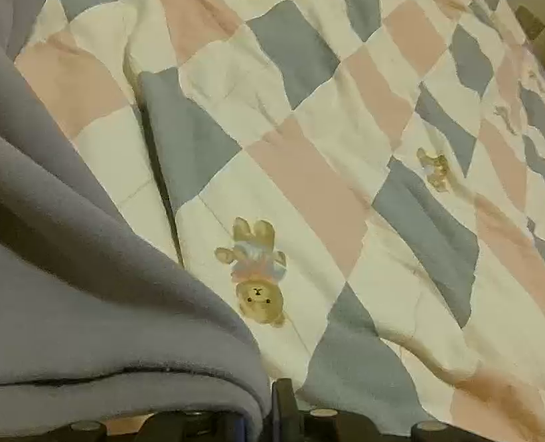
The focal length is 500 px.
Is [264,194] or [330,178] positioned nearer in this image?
[264,194]

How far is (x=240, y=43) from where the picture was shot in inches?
20.24

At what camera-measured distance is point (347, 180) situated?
1.395 feet

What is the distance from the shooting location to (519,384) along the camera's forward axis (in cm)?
34.4

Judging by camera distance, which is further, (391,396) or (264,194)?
(264,194)

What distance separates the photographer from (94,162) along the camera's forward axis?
29.4 cm

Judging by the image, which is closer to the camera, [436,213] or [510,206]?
[436,213]

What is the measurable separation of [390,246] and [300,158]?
4.09 inches

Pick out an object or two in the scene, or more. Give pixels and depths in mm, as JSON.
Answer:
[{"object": "quilt", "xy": [339, 124], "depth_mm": 508}]

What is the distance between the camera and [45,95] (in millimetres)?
308

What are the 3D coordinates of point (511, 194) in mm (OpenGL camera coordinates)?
(318, 41, -614)

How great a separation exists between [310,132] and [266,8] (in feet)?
0.757

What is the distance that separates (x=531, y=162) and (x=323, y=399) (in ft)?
2.190

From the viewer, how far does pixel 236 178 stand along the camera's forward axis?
34.7cm

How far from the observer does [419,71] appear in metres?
0.734

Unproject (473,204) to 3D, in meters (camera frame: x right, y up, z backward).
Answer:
(0.220, 0.022, -0.515)

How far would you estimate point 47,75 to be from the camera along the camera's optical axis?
0.324m

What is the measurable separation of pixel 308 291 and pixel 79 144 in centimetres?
17.2
